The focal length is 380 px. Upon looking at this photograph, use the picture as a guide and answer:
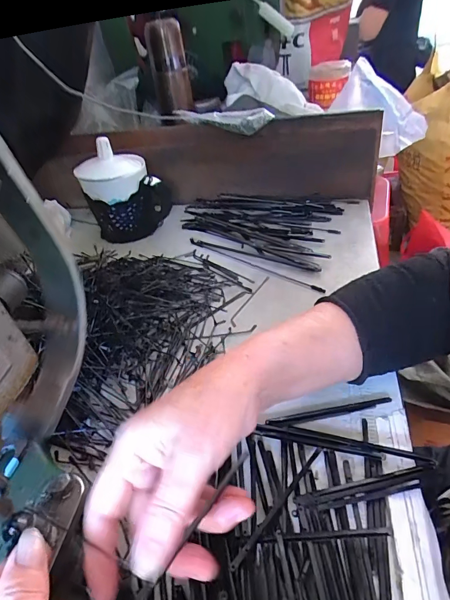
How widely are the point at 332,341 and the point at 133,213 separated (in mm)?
350

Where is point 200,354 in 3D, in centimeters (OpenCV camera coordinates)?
(-2.4, 5.2, 36.0)

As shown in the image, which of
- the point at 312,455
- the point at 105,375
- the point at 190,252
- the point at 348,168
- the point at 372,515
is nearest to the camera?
the point at 372,515

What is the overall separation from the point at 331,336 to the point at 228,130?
37.2 cm

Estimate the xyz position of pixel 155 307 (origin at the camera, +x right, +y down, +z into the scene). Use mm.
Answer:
(-72, 8, 393)

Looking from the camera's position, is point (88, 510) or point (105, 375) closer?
point (88, 510)

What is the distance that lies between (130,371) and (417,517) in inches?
9.72

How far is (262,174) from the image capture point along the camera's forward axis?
0.557 metres

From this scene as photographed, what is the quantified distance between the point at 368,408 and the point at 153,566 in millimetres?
192

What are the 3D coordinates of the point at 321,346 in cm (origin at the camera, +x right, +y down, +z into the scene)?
(6.6, 3.2, 25.9)

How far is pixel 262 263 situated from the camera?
459 millimetres

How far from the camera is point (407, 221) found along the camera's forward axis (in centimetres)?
163.5

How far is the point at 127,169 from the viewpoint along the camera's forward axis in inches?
19.61

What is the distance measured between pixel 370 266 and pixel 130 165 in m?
0.330

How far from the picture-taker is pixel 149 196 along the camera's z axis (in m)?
0.505

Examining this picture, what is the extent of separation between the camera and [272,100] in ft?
2.195

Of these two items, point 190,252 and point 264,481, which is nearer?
point 264,481

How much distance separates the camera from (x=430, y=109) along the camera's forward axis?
1.467 m

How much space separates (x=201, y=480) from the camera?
0.626 feet

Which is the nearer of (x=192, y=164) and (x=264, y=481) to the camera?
(x=264, y=481)

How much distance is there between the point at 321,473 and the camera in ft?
0.865

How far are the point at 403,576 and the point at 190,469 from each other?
0.451 feet

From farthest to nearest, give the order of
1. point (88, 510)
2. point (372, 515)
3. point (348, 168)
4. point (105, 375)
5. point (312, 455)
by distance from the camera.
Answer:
point (348, 168) → point (105, 375) → point (312, 455) → point (372, 515) → point (88, 510)
